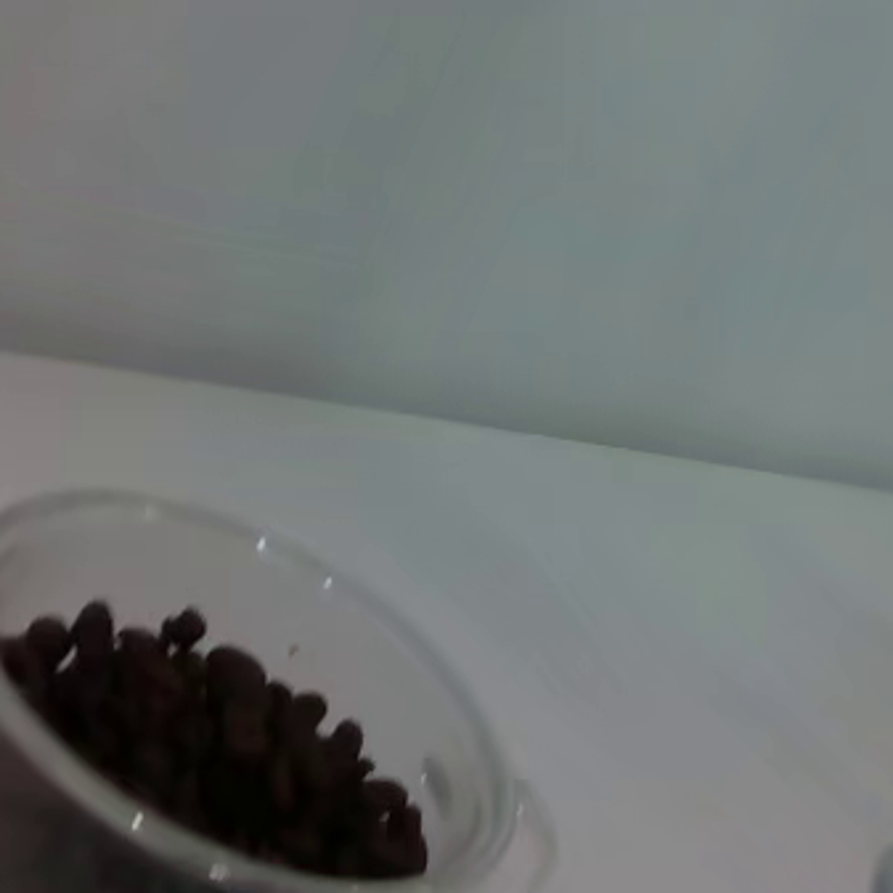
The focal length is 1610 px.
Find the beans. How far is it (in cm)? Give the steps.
Position in the image: (213, 735)
Edges: (39, 617), (414, 875)
Size in pixels = sqrt((414 - 39)**2 + (875 - 617)**2) = 455 px
Real size ~ 6.9 cm
Distance from the camera = focal length * real size / size in pixels = 1610 * 6.9 / 455 = 24.4 cm
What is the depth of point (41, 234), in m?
0.464
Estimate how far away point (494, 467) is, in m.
0.598
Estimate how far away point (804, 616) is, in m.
0.638
